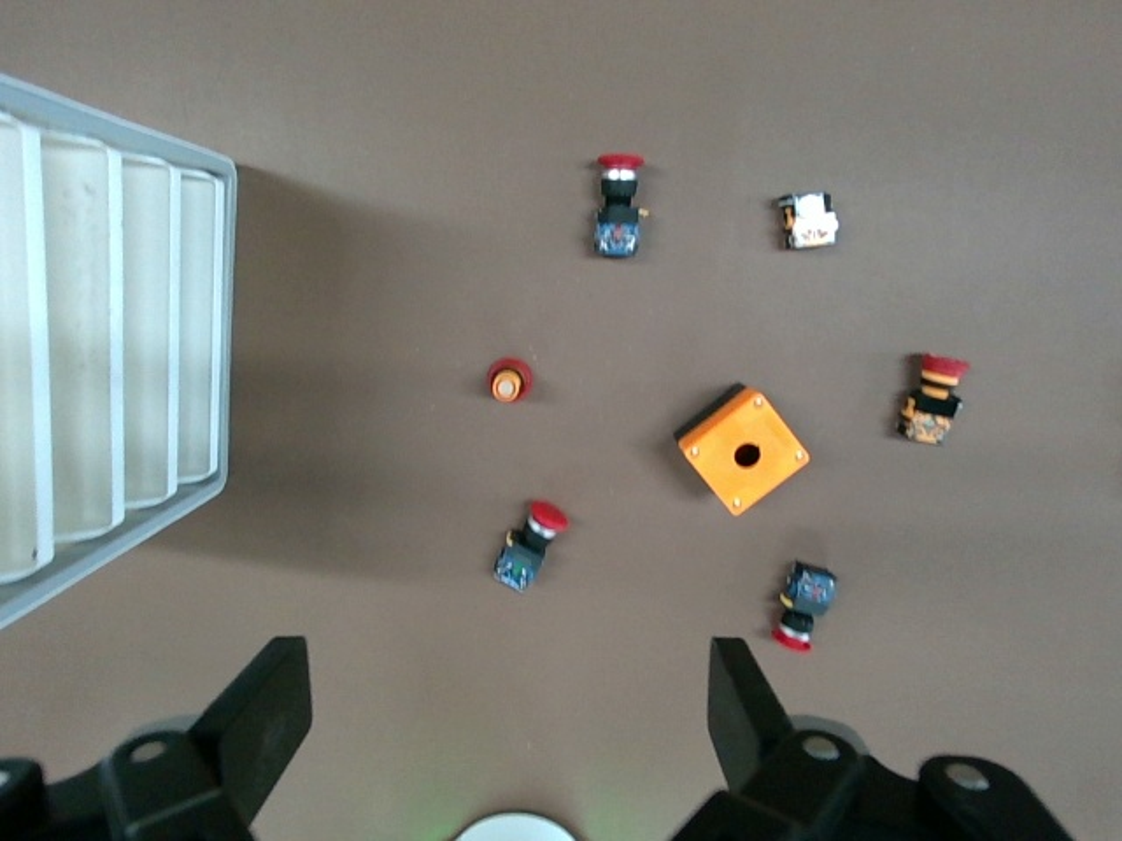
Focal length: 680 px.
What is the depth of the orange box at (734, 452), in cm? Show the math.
Real span ~ 7.7 cm
Endpoints: (704, 477), (779, 417)
Apparent span = sqrt((779 - 704)**2 + (477 - 417)**2) = 96 px
Depth = focal length * real span / apparent span = 680 * 7.7 / 96 = 54.5 cm
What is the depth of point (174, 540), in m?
0.631
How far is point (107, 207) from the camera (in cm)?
42.2
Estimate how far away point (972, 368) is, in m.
0.599
